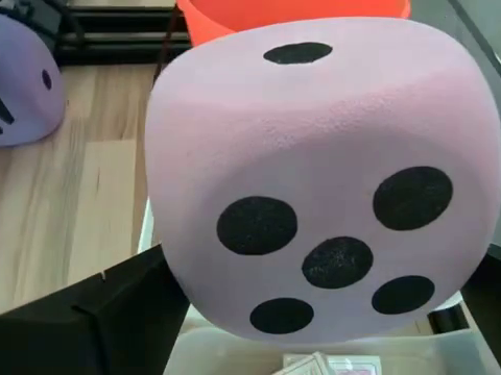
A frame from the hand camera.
| the pink die at pixel x=324, y=140 L-R distance from jaws | Left by 0.6 centimeters |
| distance camera to the pink die at pixel x=324, y=140 | 5.8 centimeters |
| vertical error from the gripper axis to the pink die at pixel x=324, y=140, wrist view | Up by 4.3 centimeters |
